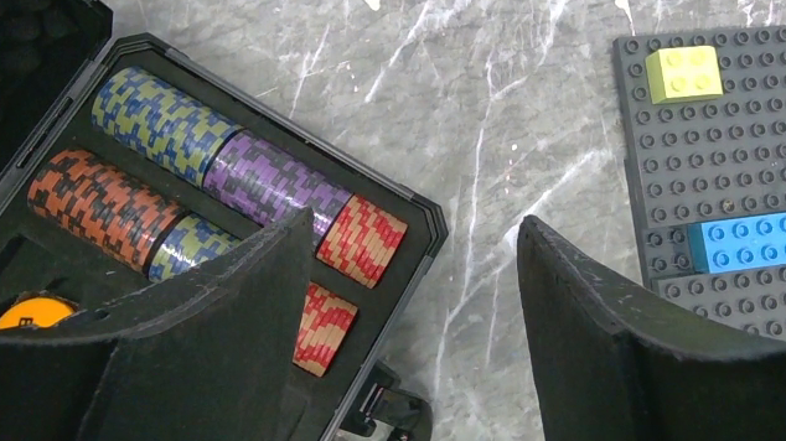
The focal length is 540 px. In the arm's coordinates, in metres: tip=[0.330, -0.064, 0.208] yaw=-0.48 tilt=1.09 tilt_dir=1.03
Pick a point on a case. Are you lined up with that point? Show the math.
Case: pixel (15, 52)
Spot straight below the gripper: (395, 243)
Offset right in the picture ≈ -0.186 m
Offset up in the picture ≈ 0.087 m
Picture right, in the arm's axes = (cos(yaw), sin(yaw)) = (cos(-0.48), sin(-0.48)) = (0.887, -0.462)
Picture up, in the arm's axes = (-sin(yaw), cos(yaw)) = (0.462, 0.887)
Move = offset right · picture right + offset up · picture up = -0.186 · (0.887, -0.462) + 0.087 · (0.462, 0.887) = (-0.125, 0.163) m
Goal = tip + move = (0.330, -0.064) + (-0.125, 0.163) = (0.205, 0.099) m
Distance to move = √((-0.125)² + 0.163²) = 0.205 m
Lined up (within 0.02 m)? 0.205 ≥ 0.02, so no
